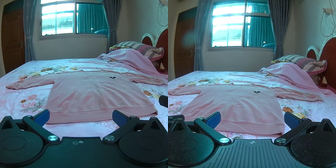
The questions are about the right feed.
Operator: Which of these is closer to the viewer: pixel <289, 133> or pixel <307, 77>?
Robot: Pixel <289, 133>
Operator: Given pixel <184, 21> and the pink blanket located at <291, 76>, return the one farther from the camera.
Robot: Pixel <184, 21>
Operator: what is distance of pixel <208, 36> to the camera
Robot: Approximately 6.4 feet
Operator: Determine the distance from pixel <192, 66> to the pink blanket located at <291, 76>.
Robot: Approximately 7.4 feet
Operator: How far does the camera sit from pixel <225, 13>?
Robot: Approximately 6.3 feet
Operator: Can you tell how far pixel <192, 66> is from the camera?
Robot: Approximately 6.7 feet
